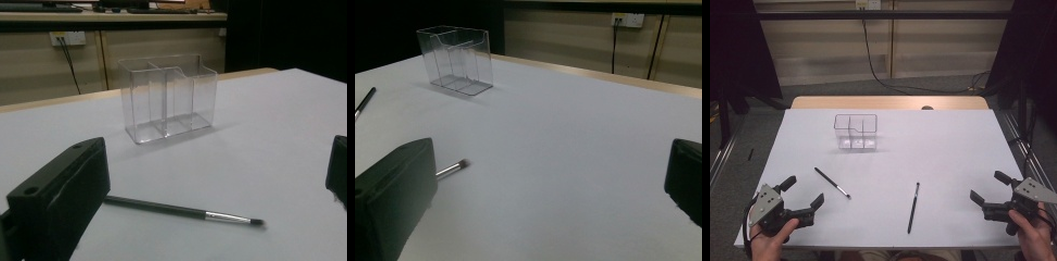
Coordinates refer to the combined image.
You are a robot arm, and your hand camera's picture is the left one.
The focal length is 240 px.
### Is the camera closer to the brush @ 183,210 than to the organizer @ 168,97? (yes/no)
Yes.

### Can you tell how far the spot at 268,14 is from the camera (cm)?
Approximately 140.0 centimetres.

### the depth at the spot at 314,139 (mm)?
It's 338 millimetres away.

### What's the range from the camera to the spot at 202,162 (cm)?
Close to 29.2 centimetres.

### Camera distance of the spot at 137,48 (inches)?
I'd say 62.1 inches.

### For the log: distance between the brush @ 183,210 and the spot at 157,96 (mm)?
Somewhere around 145 millimetres.

